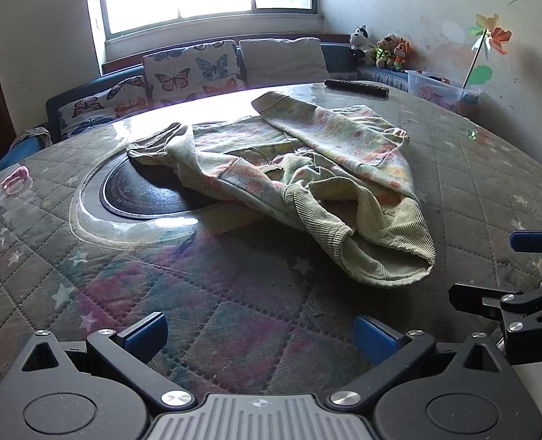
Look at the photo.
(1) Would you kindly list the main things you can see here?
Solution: I can see a crumpled cloth, a quilted surface, cushions, soft toys, a long black remote-like object, a pinwheel, a clear plastic box and a window.
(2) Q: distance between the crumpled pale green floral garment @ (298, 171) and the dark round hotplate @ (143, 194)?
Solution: 17.2 cm
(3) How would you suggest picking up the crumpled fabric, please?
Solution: Please pinch a raised fold gently and lift slowly so the fabric doesn't snag or drag.
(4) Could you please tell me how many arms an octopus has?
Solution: An octopus has eight arms.
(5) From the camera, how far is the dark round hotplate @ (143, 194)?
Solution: 30.1 cm
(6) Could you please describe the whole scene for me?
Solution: A crumpled cloth lies on a wide, dark quilted surface decorated with stars, partly covering a dark round area. Behind it are patterned cushions, a window and some soft toys. A black gripper with blue pads reaches in from the bottom edge.
